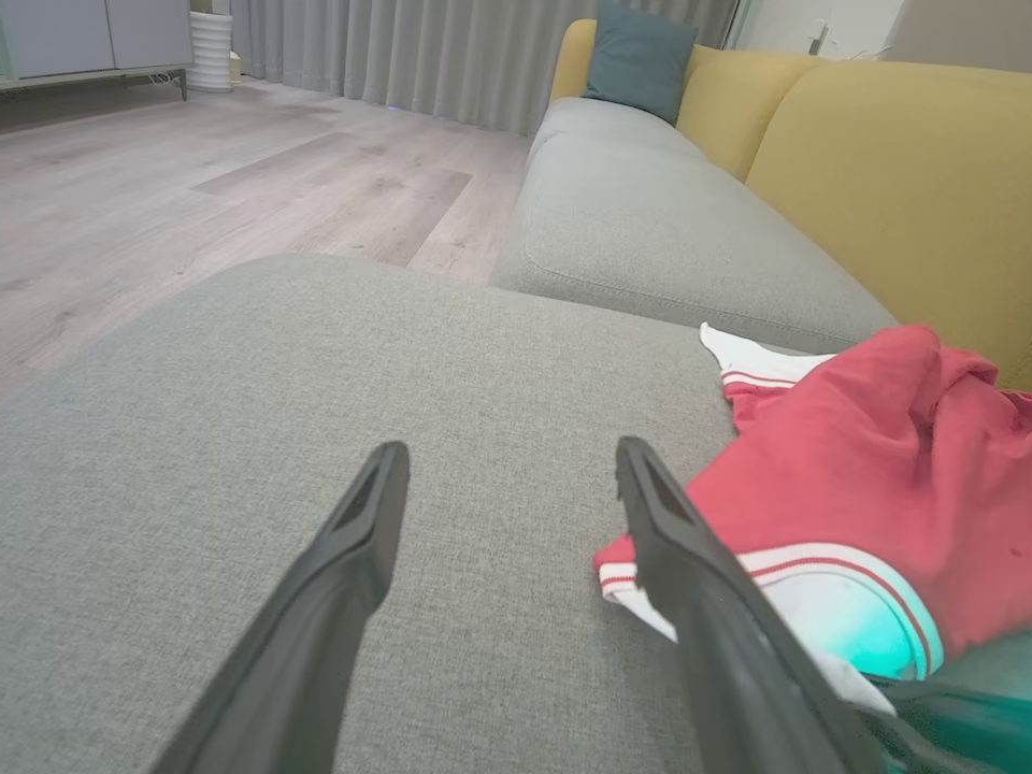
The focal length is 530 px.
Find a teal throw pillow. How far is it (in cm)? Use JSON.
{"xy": [641, 55], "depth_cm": 232.2}
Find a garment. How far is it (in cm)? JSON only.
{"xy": [899, 498], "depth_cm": 26.0}
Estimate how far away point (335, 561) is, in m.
0.076
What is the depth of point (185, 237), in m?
1.273
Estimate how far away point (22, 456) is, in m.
0.234
